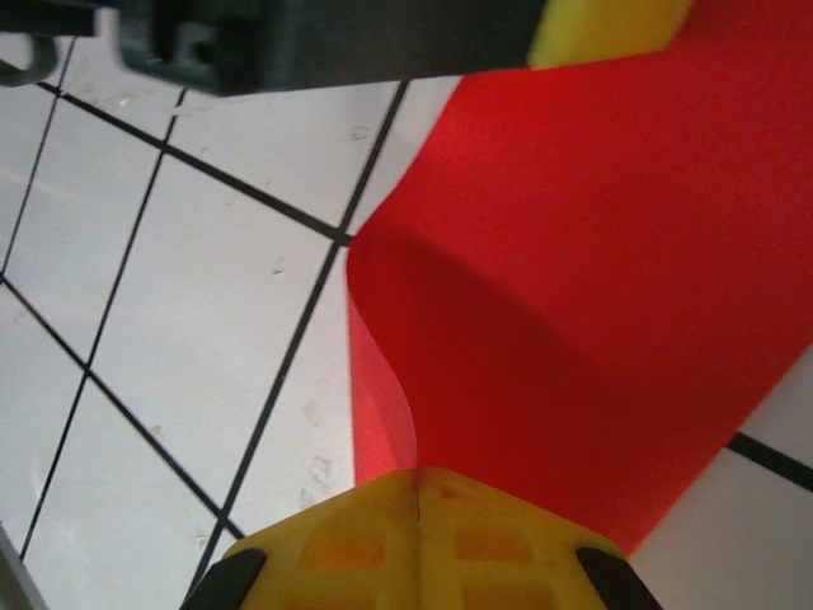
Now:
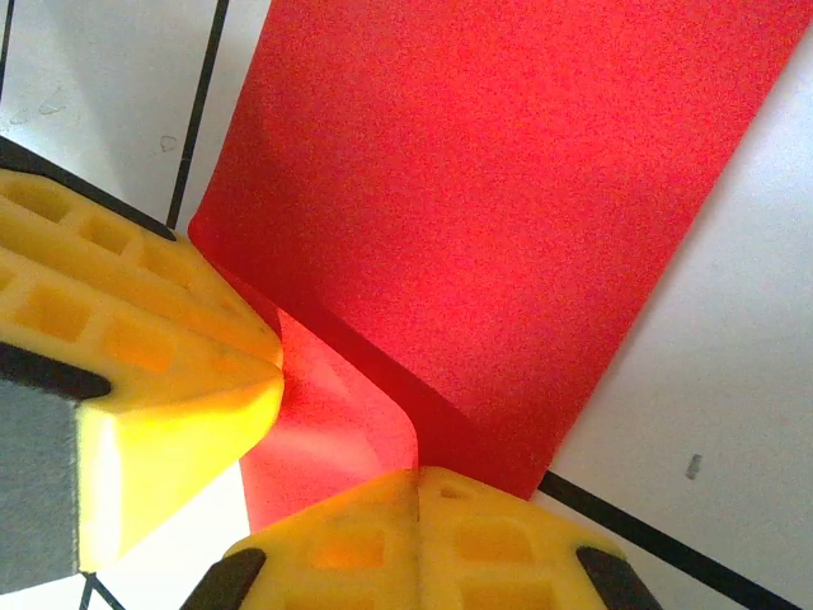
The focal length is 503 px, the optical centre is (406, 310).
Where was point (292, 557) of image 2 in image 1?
on the gripper
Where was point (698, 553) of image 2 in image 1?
out of view
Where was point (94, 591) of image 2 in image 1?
[225, 531]
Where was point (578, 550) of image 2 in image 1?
on the gripper
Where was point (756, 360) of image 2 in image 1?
out of view
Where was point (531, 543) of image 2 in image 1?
on the gripper
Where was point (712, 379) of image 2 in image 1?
out of view
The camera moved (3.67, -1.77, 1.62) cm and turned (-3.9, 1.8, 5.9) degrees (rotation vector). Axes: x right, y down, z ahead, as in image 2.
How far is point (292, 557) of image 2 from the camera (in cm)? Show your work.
In image 1: it moves with the camera, so can't triangulate
Depth ≈ 6.3 cm
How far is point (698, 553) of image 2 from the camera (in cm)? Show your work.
In image 1: out of view, so can't triangulate
Depth ≈ 7.3 cm
